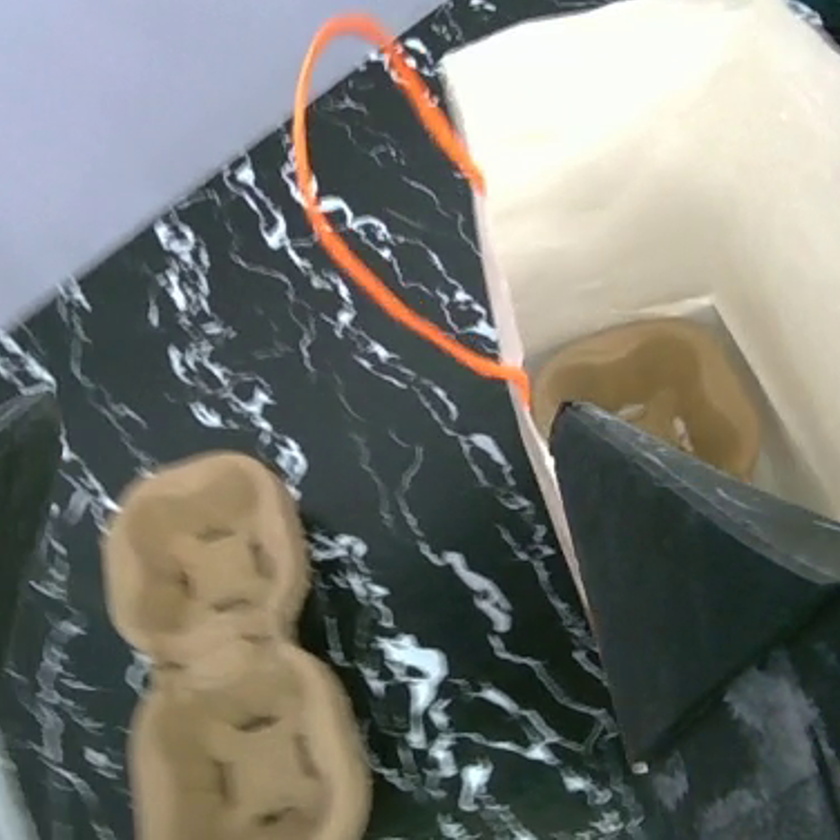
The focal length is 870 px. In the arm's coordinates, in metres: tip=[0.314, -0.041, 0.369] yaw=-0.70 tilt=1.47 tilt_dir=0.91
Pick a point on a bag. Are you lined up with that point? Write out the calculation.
Bag: at (678, 153)
Where the gripper would land if lowered straight down: (555, 740)
Gap right in the picture ~ 0.096 m
Gap up in the picture ~ 0.168 m
Picture right, in the arm's axes = (cos(yaw), sin(yaw)) = (cos(-0.70), sin(-0.70)) = (0.765, -0.644)
Picture up, in the arm's axes = (-sin(yaw), cos(yaw)) = (0.644, 0.765)
Move = gap right * picture right + gap up * picture up = 0.096 * (0.765, -0.644) + 0.168 * (0.644, 0.765) = (0.182, 0.067) m
Target = tip + move = (0.314, -0.041) + (0.182, 0.067) = (0.496, 0.026) m
Length of the move = sqrt(0.182**2 + 0.067**2) = 0.194 m
Lined up (within 0.02 m)? 0.194 >= 0.02, so no
